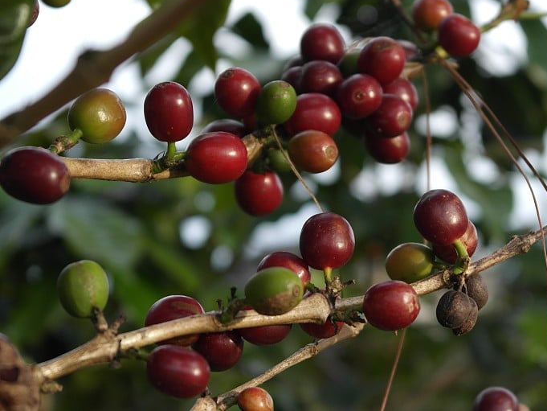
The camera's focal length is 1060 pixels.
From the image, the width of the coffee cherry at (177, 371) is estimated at 1.1 centimeters.
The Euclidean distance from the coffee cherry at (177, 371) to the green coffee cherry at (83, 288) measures 3.2 centimeters.
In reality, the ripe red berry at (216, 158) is 1.4 centimeters wide.
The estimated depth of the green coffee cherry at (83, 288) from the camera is 25.2 centimeters.
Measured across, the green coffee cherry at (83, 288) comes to 1.2 centimeters.
